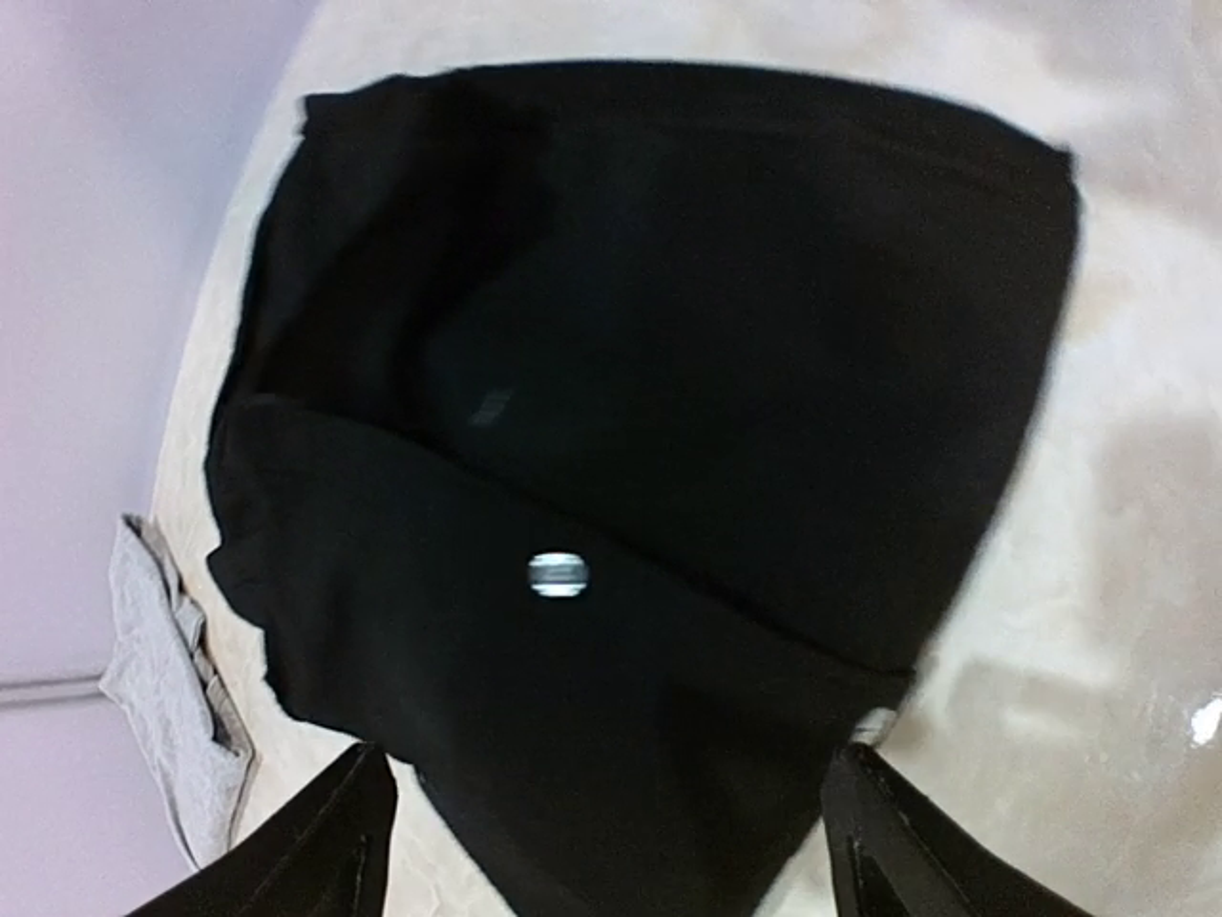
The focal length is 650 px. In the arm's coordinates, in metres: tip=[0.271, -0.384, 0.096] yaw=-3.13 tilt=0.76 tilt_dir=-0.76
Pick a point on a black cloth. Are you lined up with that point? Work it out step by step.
Black cloth: pixel (697, 329)
Going straight down, the gripper lands at: (761, 682)
Gap right in the picture ≈ -0.022 m
Gap up in the picture ≈ 0.090 m
Picture right, in the arm's axes = (cos(yaw), sin(yaw)) = (cos(-3.13), sin(-3.13)) = (-1.000, -0.012)
Picture up, in the arm's axes = (-sin(yaw), cos(yaw)) = (0.012, -1.000)
Move = gap right × picture right + gap up × picture up = -0.022 × (-1.000, -0.012) + 0.090 × (0.012, -1.000) = (0.023, -0.090) m
Goal = tip + move = (0.271, -0.384) + (0.023, -0.090) = (0.294, -0.474) m
Length of the move = √(0.023² + (-0.090)²) = 0.093 m
Lined up (within 0.02 m)? 0.093 ≥ 0.02, so no
